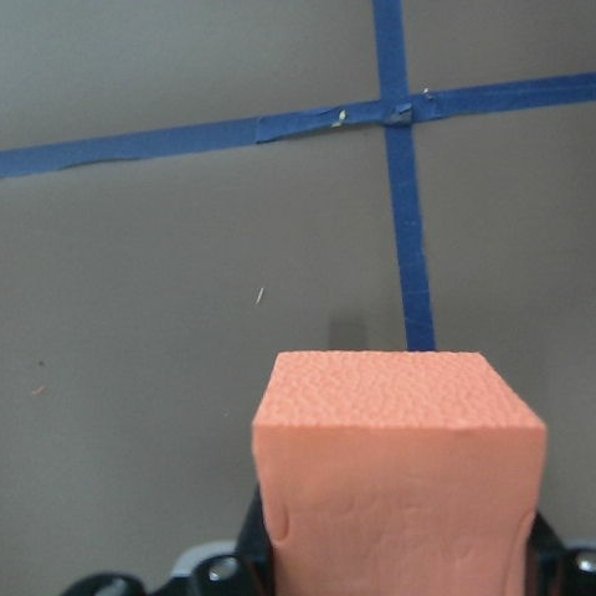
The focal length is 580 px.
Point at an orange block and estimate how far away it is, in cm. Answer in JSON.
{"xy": [399, 460], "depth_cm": 12.7}
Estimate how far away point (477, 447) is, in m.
0.125
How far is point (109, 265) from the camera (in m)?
0.209
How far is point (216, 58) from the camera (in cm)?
20.6
